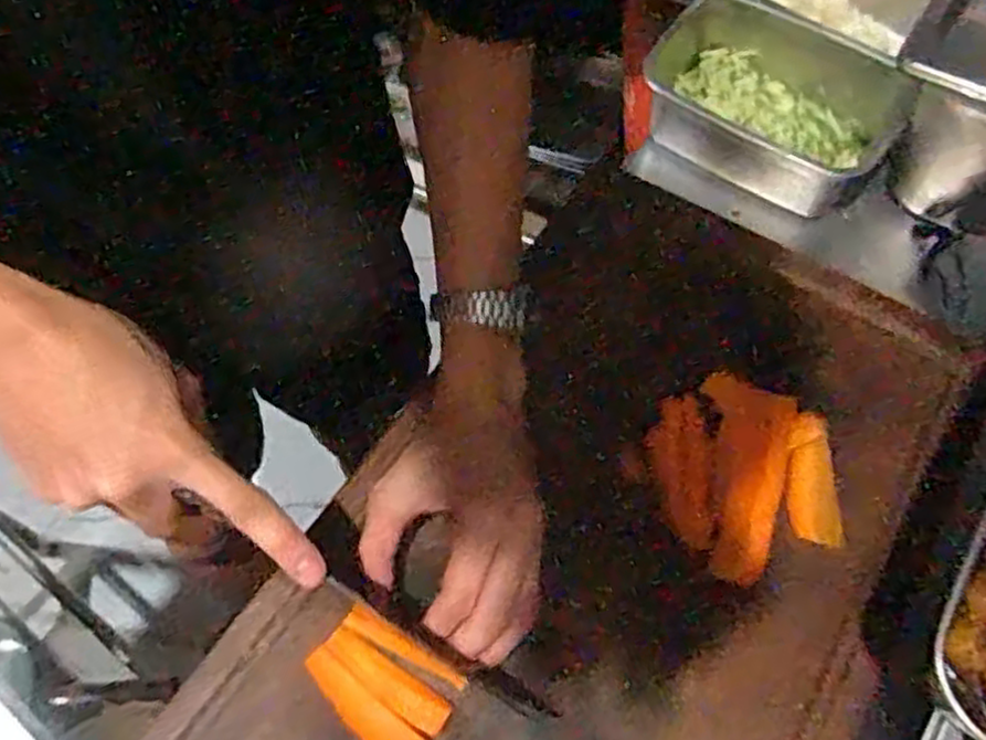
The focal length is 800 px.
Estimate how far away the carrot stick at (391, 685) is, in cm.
42.1
